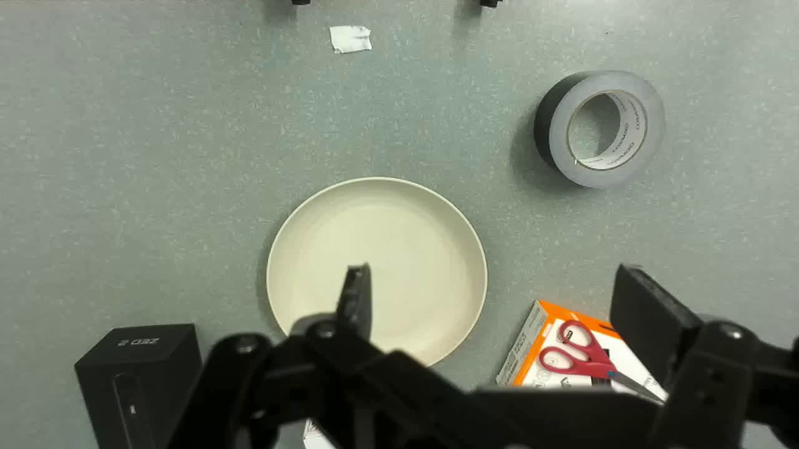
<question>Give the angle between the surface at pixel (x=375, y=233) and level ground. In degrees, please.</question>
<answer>1</answer>
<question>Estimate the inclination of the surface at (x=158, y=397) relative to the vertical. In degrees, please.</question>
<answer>86</answer>
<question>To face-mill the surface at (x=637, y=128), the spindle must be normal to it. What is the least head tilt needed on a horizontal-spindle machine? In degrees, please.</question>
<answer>5</answer>
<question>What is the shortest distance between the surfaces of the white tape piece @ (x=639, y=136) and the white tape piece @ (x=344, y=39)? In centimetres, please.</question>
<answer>18.5</answer>
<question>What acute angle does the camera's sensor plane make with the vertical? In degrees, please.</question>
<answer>72</answer>
